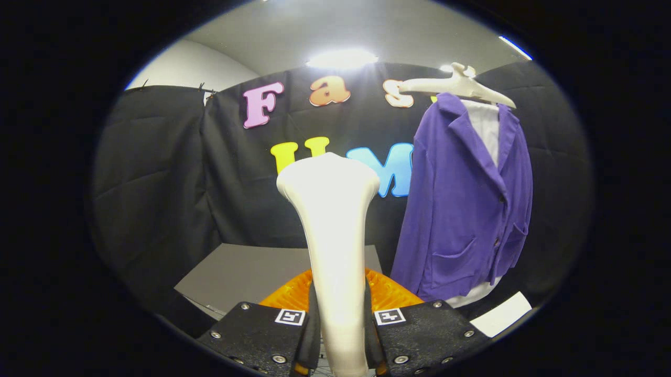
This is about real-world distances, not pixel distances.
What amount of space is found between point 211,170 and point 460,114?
3.708 feet

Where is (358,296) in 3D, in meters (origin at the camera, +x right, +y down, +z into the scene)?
(0.012, 0.076, 0.095)

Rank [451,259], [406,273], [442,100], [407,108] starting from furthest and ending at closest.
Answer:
[407,108] > [406,273] > [451,259] > [442,100]

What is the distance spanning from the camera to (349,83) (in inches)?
31.07

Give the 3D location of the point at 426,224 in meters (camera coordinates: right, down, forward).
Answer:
(0.188, 0.074, 0.335)

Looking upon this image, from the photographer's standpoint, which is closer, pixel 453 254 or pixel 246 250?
pixel 453 254

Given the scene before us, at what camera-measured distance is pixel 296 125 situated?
833 mm

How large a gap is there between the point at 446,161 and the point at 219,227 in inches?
44.13

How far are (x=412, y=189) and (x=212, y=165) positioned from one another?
3.279ft

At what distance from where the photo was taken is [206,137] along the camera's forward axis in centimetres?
73.0

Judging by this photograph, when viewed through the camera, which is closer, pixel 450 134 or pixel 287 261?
pixel 450 134

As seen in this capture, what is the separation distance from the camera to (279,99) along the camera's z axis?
783 millimetres

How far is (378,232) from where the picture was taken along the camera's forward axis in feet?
2.925

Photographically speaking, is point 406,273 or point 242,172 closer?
point 406,273

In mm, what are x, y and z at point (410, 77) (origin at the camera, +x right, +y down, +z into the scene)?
(449, -869, 777)

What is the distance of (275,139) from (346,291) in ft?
2.995

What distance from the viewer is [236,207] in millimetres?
849

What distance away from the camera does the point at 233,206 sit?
84.5 centimetres

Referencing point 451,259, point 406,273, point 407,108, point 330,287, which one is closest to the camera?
point 330,287

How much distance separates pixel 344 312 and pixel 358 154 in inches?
33.07

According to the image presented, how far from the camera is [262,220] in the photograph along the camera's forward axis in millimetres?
888

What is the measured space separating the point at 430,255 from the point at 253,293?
411 mm

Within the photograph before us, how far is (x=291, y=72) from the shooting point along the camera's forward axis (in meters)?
0.748
